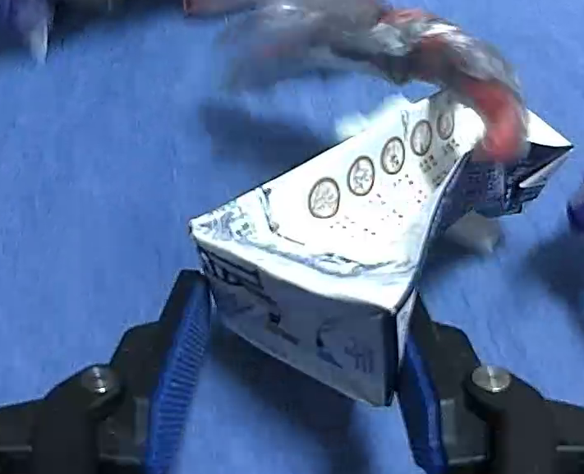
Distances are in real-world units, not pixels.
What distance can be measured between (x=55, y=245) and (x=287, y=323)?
8.4 cm

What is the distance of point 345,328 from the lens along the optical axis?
0.09 meters

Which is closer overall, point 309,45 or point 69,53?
point 309,45

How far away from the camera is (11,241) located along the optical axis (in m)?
0.14

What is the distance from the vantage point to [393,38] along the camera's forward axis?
0.14 meters

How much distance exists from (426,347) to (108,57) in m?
0.17

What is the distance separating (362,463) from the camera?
0.14 m

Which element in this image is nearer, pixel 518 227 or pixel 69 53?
pixel 69 53

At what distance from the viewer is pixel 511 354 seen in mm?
174

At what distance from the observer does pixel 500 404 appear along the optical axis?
0.07m

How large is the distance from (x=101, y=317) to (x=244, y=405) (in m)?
0.05

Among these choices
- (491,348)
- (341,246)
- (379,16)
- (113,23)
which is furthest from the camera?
(113,23)

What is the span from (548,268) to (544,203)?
0.04m

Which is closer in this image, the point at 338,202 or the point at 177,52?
the point at 338,202

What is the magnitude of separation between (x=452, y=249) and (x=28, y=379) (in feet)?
0.51

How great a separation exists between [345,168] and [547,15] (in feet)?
1.02

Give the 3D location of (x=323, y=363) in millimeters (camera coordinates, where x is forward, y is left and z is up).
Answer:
(106, -7, -27)

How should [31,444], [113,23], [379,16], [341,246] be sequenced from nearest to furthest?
[31,444] → [341,246] → [379,16] → [113,23]

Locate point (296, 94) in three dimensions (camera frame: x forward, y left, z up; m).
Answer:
(0.204, -0.002, 0.059)

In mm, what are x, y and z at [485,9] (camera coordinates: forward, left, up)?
(294, -130, 148)

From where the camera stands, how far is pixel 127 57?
18.7 centimetres

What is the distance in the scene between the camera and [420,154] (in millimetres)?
135

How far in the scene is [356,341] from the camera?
9.4 centimetres
